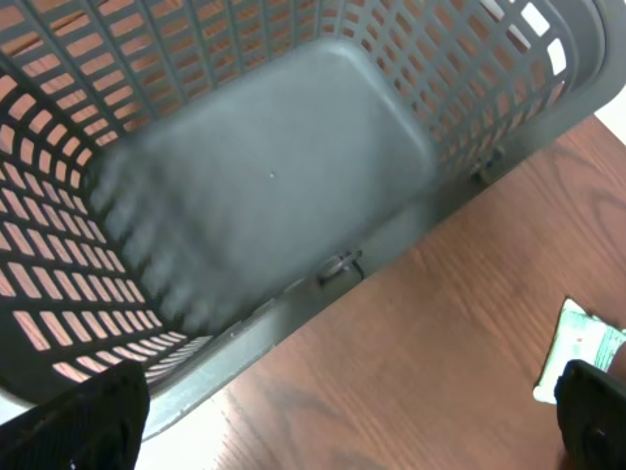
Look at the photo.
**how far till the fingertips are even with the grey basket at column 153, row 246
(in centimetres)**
Roughly 33.8 centimetres.

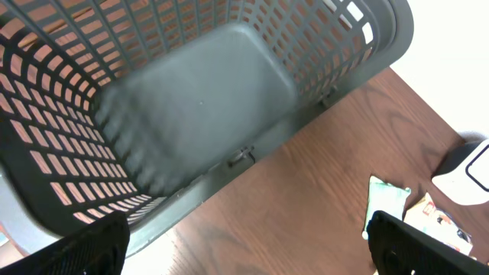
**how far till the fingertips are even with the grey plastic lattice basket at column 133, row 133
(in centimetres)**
Roughly 32.8 centimetres.

